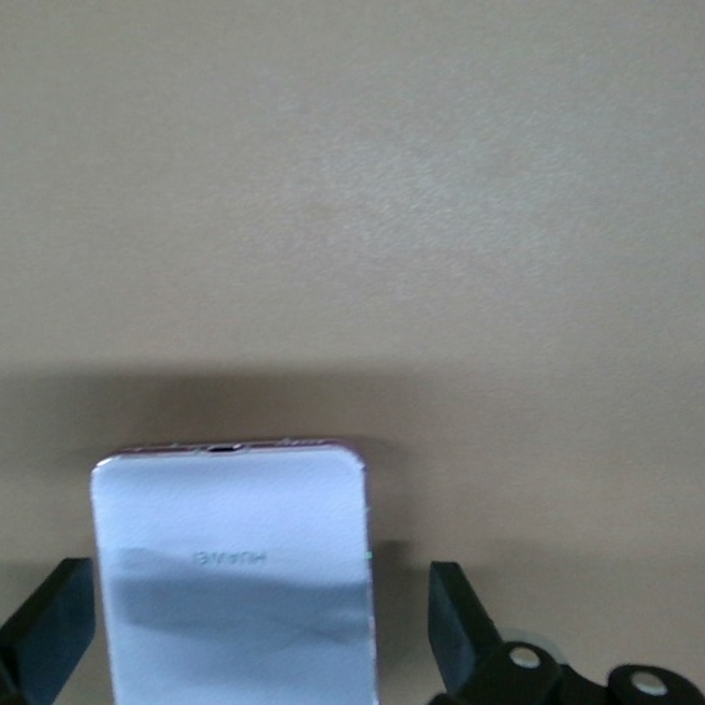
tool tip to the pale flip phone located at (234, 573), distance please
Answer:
28 millimetres
